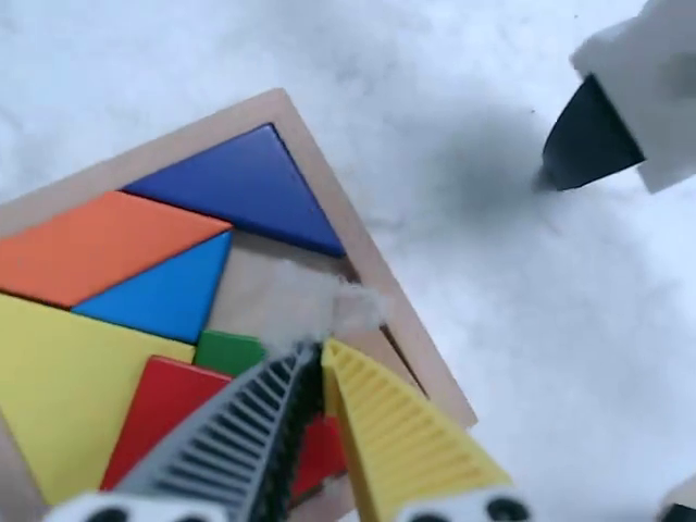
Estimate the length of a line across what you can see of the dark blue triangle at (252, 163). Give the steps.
Real size ≈ 3.4 cm
Endpoints: (233, 224), (266, 124)
Apparent size = √((266 − 233)² + (224 − 124)²) = 105 px
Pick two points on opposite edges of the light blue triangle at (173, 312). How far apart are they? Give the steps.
Real size ≈ 2.3 cm
Endpoints: (151, 269), (188, 341)
Apparent size = √((188 − 151)² + (341 − 269)²) = 81 px
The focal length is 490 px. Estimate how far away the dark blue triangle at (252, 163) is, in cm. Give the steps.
Distance from the camera = focal length × real size ÷ apparent size = 490 × 3.4 ÷ 105 = 15.9 cm
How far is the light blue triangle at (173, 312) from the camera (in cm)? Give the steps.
Distance from the camera = focal length × real size ÷ apparent size = 490 × 2.3 ÷ 81 = 13.9 cm
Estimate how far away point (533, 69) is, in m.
0.19
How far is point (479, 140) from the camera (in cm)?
17.7
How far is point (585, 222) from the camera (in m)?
0.18
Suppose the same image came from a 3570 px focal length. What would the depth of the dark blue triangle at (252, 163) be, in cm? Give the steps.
Distance from the camera = focal length × real size ÷ apparent size = 3570 × 3.4 ÷ 105 = 115.6 cm
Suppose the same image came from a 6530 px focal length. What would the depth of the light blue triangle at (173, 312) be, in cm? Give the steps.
Distance from the camera = focal length × real size ÷ apparent size = 6530 × 2.3 ÷ 81 = 185.4 cm
